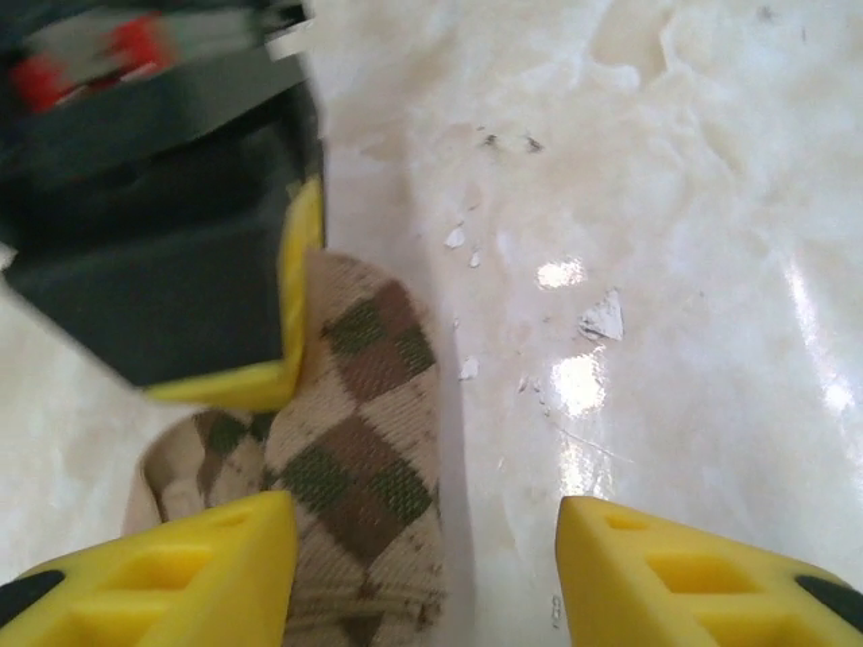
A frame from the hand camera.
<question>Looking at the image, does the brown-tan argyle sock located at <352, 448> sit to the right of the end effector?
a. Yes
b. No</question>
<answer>b</answer>
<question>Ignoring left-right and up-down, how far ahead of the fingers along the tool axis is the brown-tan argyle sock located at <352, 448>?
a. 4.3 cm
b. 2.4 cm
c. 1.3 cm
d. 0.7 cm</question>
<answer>b</answer>
